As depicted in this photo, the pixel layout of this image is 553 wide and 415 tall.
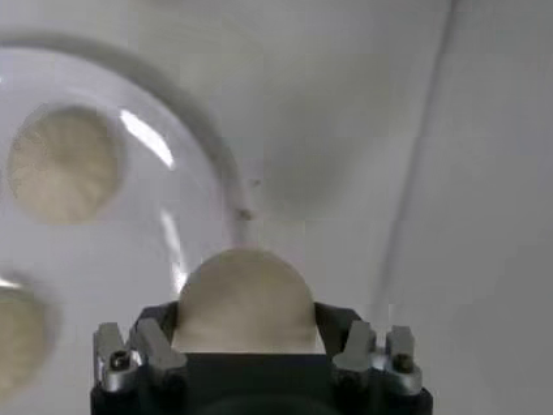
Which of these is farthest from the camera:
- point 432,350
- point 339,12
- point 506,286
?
point 339,12

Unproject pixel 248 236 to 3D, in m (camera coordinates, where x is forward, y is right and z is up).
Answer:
(0.428, -0.029, -0.029)

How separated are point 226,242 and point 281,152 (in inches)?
4.18

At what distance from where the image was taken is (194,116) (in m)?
0.40

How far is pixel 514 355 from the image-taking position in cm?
29.2

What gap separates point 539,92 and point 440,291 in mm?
169

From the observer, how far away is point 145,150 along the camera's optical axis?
369mm

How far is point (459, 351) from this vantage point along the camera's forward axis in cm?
32.6

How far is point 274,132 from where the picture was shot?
433mm

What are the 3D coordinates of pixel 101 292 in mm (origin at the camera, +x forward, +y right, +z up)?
(371, -160, -78)

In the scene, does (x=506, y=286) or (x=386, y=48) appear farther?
(x=386, y=48)

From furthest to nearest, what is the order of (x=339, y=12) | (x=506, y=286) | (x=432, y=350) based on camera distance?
(x=339, y=12)
(x=432, y=350)
(x=506, y=286)

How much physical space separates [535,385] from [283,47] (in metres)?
0.34

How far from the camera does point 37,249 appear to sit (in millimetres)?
349

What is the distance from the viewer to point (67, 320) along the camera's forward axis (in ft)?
1.18

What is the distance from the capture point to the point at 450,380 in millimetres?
324

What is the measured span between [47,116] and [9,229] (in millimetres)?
101

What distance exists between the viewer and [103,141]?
1.164ft

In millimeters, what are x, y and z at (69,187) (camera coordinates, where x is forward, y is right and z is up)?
(354, -181, 18)

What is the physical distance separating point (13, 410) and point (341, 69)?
449 mm

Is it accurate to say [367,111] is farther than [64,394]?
Yes

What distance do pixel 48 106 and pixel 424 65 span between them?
0.39 m

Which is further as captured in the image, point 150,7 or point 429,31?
point 429,31
